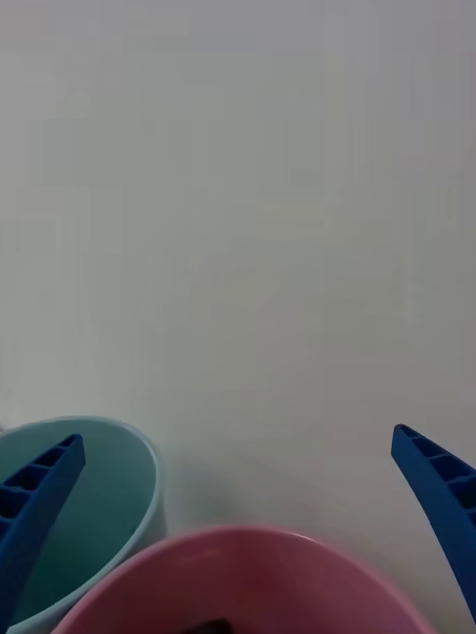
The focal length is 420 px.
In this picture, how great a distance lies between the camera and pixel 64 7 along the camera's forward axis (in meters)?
0.33

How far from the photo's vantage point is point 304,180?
24.6 centimetres

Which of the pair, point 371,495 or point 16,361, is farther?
point 16,361

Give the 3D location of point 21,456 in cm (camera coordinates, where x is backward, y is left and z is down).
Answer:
(-30.1, 16.0, 10.3)

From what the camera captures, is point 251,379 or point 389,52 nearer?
point 389,52

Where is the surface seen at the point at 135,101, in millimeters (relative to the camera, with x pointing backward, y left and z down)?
(-309, 77, -161)

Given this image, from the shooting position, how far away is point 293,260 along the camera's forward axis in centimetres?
26.4

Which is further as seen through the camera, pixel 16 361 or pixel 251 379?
pixel 16 361

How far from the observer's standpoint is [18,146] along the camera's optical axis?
0.42m

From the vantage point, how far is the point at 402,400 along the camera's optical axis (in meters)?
0.25

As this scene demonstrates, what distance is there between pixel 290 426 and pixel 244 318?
0.280ft

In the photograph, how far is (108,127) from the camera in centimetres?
33.2

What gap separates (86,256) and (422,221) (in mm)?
302

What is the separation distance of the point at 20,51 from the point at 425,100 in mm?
362

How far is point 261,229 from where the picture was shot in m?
0.27

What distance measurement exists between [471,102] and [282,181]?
0.339 ft

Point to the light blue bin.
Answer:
[87, 515]

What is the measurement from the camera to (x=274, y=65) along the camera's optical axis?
0.24 m
